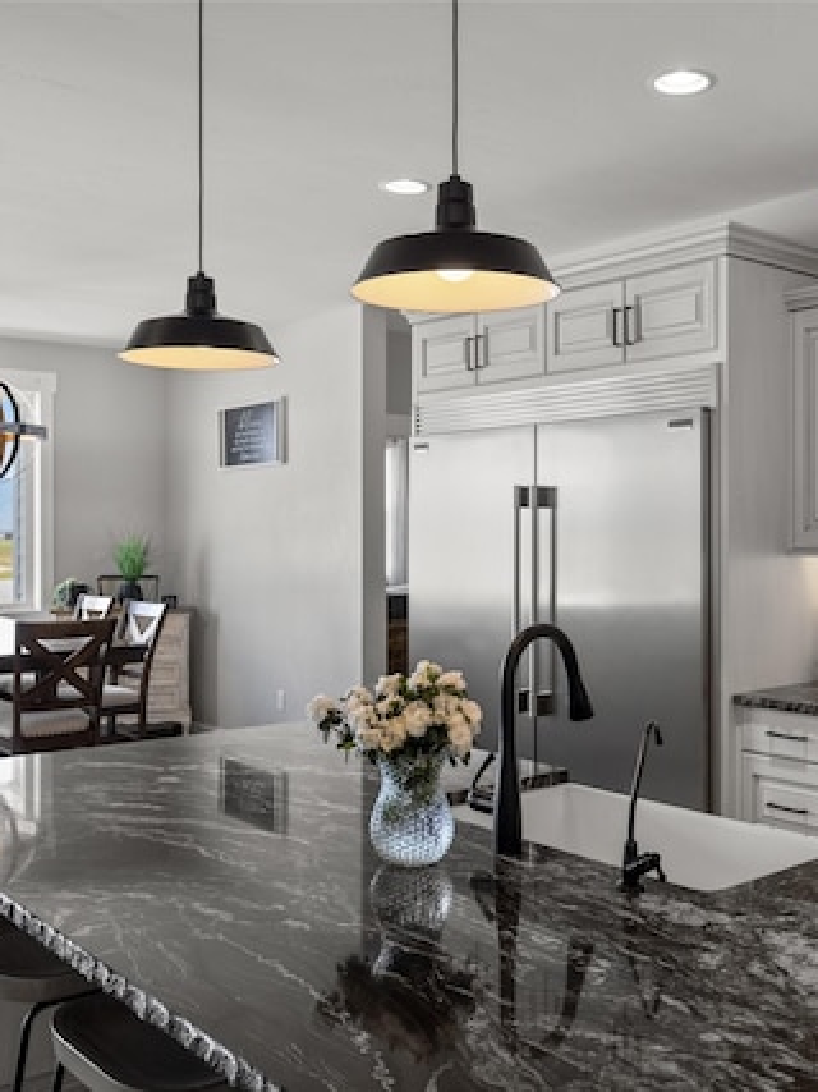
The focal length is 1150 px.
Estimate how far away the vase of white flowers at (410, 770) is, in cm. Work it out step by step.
Opposite edges: (357, 685), (439, 862)
True size ≈ 29.8 cm
Apparent size = √((439 − 357)² + (862 − 685)²) = 195 px
Distance from the camera = focal length × true size ÷ apparent size = 1150 × 29.8 ÷ 195 = 175.7 cm
